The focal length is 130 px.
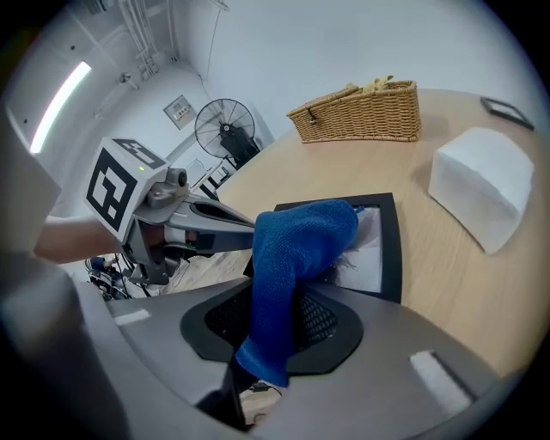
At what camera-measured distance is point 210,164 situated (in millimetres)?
2520

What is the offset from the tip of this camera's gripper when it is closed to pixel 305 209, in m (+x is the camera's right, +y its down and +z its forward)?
(0.033, -0.059, 0.005)

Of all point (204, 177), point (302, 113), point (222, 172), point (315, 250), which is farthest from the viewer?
point (222, 172)

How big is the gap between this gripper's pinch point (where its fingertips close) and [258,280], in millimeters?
26

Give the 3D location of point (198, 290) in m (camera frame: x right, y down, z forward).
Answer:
(-0.049, 0.047, 0.068)

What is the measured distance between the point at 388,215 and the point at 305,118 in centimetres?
30.8

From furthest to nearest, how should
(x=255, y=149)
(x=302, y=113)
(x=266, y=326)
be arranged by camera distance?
(x=255, y=149) → (x=302, y=113) → (x=266, y=326)

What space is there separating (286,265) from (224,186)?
51.6 centimetres

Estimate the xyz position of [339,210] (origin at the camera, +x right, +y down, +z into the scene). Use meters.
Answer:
(0.054, -0.005, 0.104)

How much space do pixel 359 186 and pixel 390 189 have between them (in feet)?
0.130

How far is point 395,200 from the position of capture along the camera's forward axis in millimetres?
112

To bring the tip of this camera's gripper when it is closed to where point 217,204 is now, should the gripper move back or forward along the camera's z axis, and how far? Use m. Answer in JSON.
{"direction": "forward", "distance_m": 0.058}

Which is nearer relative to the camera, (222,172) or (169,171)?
(169,171)

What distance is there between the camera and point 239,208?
0.986ft

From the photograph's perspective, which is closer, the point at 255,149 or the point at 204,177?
the point at 204,177

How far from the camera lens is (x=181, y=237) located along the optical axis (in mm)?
105

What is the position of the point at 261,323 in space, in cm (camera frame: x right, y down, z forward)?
(-1.0, 7.4, 7.4)

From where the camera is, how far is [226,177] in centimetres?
261.4

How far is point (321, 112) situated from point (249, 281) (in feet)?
1.108

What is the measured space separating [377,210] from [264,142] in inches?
95.54

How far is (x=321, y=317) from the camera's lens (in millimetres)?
61

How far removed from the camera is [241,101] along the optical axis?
1564 millimetres

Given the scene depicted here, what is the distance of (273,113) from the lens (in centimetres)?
133.5

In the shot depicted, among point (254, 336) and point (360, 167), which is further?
point (360, 167)

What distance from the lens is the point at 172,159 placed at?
2.086 meters

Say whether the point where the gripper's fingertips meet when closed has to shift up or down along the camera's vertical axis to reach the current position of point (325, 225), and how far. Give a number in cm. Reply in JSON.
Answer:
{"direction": "up", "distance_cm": 4.6}
